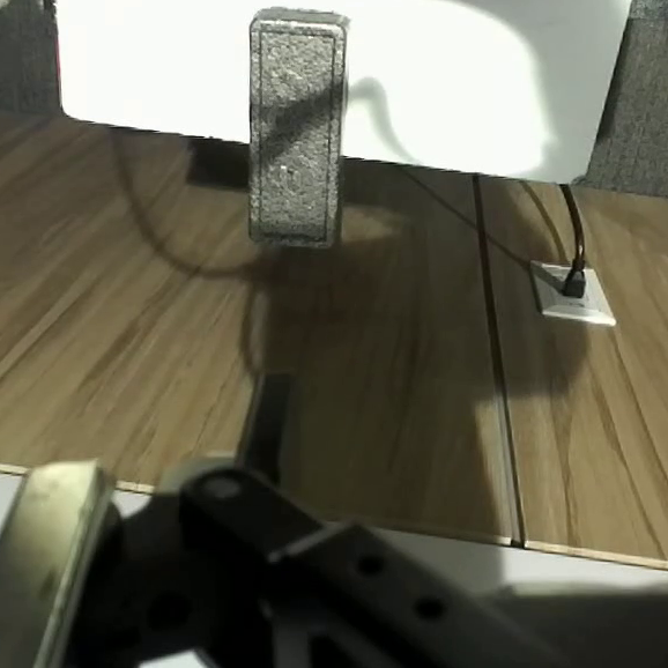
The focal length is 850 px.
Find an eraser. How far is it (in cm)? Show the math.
Pixel: (298, 134)
Opposite edges: (293, 246), (299, 10)
Size in pixels = sqrt((299 - 293)**2 + (246 - 10)**2) = 236 px
Physical size ~ 12.2 cm
Distance from the camera = focal length * physical size / size in pixels = 850 * 12.2 / 236 = 43.9 cm
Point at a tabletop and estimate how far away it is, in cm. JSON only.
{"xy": [383, 343], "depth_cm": 82.6}
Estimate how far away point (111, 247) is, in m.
0.98
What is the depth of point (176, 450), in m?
0.66
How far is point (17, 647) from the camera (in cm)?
8.4
